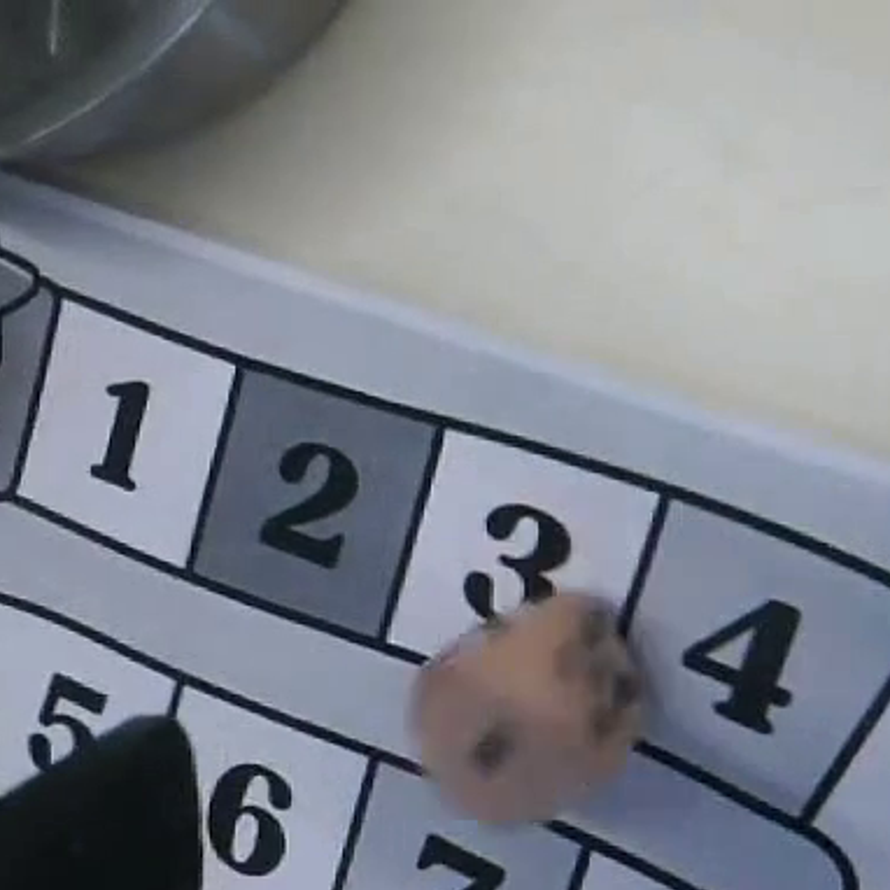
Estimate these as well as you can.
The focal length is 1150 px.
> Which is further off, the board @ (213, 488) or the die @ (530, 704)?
board
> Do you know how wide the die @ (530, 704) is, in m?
0.041
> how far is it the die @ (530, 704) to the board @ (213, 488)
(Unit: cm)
8.8
